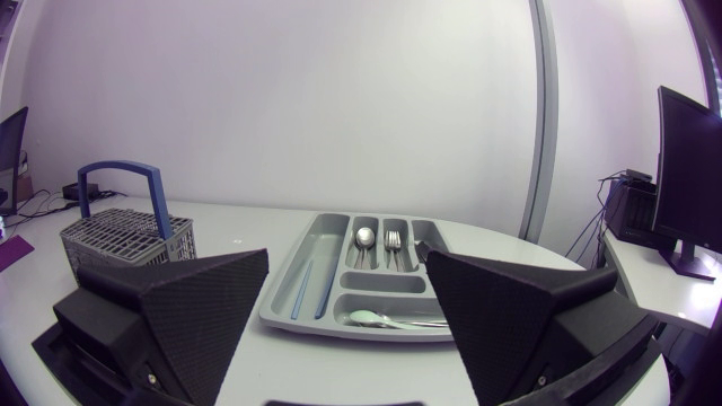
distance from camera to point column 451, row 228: 68.8 centimetres
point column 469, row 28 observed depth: 68.0 centimetres
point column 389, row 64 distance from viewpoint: 71.2 centimetres
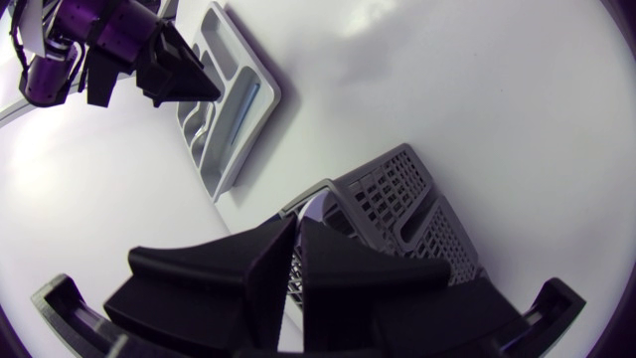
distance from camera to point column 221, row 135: 42.5 centimetres
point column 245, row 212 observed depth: 51.4 centimetres
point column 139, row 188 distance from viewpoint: 59.9 centimetres
